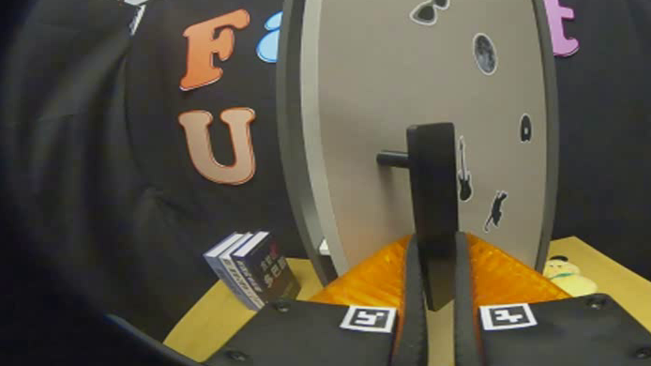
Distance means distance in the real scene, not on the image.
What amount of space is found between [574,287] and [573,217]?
19.42 inches

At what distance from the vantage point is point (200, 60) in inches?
40.45

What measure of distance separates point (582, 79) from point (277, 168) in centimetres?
114.1

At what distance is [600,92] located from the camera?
0.722 metres

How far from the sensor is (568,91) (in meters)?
0.762

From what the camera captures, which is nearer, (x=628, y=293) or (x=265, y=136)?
(x=628, y=293)

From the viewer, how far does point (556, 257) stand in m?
0.780

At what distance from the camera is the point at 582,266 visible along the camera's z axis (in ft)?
2.239

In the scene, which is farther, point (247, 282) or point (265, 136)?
point (265, 136)

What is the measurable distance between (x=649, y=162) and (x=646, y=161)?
0.064ft

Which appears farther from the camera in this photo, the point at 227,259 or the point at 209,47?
the point at 209,47

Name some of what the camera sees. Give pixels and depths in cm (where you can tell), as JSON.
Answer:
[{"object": "door", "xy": [396, 66]}, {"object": "handle", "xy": [431, 198]}, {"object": "table", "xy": [640, 300], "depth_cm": 42.6}]

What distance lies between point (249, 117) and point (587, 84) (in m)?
1.218

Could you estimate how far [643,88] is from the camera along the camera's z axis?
643 mm

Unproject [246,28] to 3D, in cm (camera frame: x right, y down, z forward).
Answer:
(-33.6, -59.4, 96.3)

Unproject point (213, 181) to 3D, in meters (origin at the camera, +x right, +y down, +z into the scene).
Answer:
(-0.433, 0.010, 1.124)

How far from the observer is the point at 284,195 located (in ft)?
3.468

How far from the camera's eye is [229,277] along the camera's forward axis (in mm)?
712
